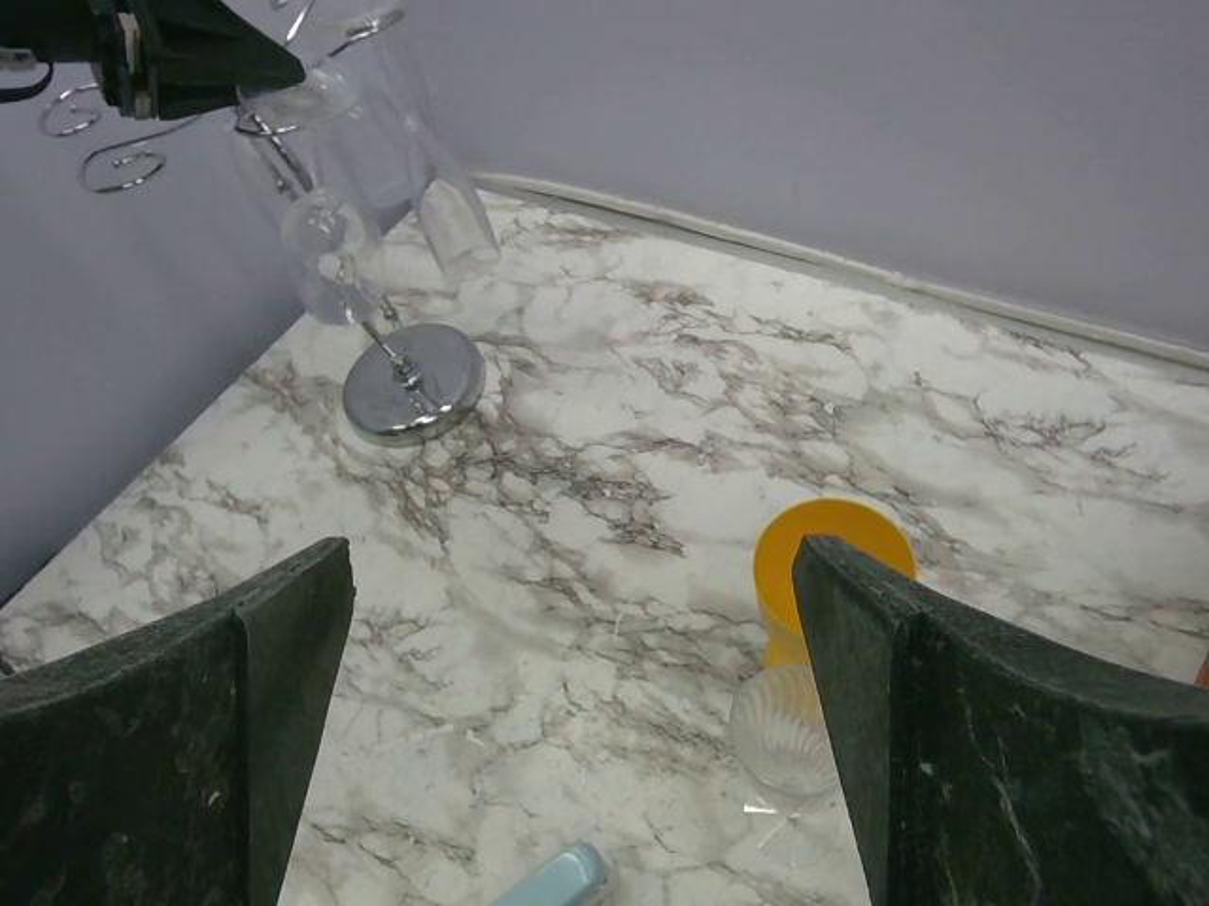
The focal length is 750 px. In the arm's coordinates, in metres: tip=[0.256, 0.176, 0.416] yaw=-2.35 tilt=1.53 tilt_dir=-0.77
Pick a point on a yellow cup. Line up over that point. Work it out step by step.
Yellow cup: pixel (851, 520)
Spot straight below the gripper: (715, 863)
Gap right in the image ≈ 0.099 m
Gap up in the image ≈ 0.139 m
Image right, in the arm's axes = (cos(yaw), sin(yaw)) = (cos(-2.35), sin(-2.35)) = (-0.703, -0.711)
Image up, in the arm's axes = (-sin(yaw), cos(yaw)) = (0.711, -0.703)
Move = gap right × image right + gap up × image up = 0.099 × (-0.703, -0.711) + 0.139 × (0.711, -0.703) = (0.029, -0.168) m
Goal = tip + move = (0.256, 0.176) + (0.029, -0.168) = (0.285, 0.008) m
Distance to move = √(0.029² + (-0.168)²) = 0.170 m
Lined up before the move (within 0.02 m)? 0.170 ≥ 0.02, so no
